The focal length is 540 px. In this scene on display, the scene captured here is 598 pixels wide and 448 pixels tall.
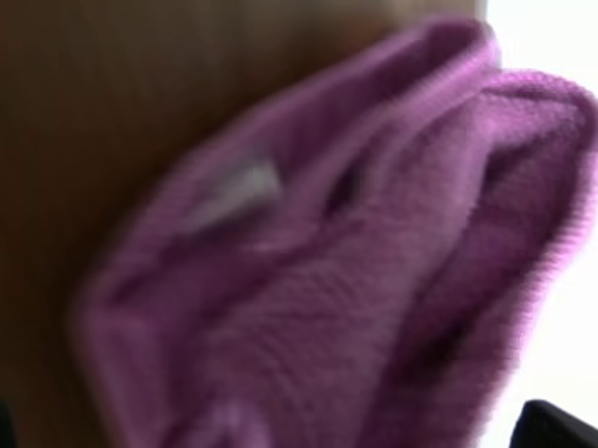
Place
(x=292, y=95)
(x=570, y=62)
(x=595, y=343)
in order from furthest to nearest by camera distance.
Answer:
1. (x=595, y=343)
2. (x=570, y=62)
3. (x=292, y=95)

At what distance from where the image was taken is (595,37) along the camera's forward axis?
252mm

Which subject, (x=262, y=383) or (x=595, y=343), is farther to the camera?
(x=595, y=343)

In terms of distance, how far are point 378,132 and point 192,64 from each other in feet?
0.168

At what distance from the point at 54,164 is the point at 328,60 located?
90 mm

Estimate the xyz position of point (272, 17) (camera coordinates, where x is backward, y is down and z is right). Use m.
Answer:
(-0.138, -0.052, -0.007)

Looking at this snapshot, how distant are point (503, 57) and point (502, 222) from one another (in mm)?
145

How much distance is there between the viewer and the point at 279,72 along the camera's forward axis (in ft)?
0.479

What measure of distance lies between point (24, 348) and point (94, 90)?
5.6 cm

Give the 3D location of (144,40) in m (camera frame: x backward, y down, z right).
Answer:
(-0.110, -0.038, -0.032)

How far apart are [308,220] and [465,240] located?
0.054 metres

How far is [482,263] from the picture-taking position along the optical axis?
0.161m

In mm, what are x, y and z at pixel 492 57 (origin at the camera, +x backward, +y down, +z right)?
(-164, -49, 56)

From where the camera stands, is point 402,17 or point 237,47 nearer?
point 237,47

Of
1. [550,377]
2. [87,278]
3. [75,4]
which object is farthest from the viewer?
[550,377]

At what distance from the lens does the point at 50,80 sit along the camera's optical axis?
0.097 m

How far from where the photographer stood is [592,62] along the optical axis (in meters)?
0.259

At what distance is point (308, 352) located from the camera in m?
0.138

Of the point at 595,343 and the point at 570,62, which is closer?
the point at 570,62

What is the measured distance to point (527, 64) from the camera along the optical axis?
271 millimetres

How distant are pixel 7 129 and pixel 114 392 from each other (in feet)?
0.206

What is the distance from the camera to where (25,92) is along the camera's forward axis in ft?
0.308

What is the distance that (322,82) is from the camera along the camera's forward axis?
14.3 cm
